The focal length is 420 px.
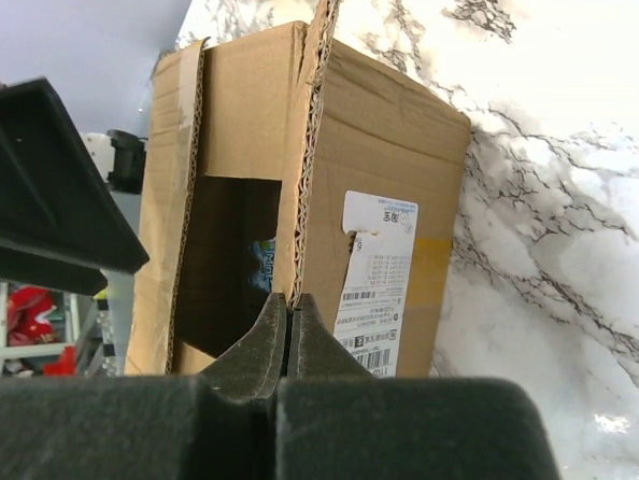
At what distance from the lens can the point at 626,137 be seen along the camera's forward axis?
243mm

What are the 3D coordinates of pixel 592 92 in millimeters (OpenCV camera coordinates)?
(165, -90, 258)

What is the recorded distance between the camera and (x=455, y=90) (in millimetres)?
329

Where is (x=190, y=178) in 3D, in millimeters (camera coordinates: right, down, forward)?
(-73, -35, 239)

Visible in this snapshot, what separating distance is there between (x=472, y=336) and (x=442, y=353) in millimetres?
30

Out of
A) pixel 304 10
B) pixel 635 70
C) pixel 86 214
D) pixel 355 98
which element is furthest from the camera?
pixel 304 10

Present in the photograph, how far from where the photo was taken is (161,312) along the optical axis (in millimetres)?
246

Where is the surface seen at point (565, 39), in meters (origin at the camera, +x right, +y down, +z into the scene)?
(0.157, -0.128, 0.271)

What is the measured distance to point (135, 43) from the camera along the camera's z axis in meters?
0.788

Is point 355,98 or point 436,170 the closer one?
point 355,98

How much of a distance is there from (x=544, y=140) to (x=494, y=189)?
44 mm

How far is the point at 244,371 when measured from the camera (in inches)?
3.23

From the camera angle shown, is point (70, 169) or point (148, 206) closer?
point (70, 169)

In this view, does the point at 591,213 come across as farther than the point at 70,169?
Yes

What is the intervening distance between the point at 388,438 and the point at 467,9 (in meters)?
0.366

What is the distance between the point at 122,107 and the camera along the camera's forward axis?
885 mm

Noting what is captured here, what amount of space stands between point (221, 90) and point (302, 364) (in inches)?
7.05

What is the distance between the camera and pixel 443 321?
32.4cm

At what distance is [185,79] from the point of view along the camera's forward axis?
0.235m

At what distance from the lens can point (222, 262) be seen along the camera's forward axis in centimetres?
33.8

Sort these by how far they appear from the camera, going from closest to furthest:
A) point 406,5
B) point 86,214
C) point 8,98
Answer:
point 8,98
point 86,214
point 406,5

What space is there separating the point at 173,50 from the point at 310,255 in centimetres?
78.7

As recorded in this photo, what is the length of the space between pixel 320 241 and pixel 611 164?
0.182 m
